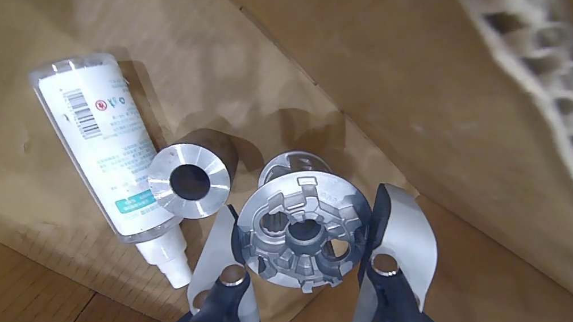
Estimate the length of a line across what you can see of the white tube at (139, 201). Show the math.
Physical span: about 14.2 cm
Opposite edges: (66, 59), (183, 286)
Apparent span = sqrt((183 - 66)^2 + (286 - 59)^2) = 255 px
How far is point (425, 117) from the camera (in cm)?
8.1
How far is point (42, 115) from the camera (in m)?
0.148
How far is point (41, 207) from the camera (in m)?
0.167
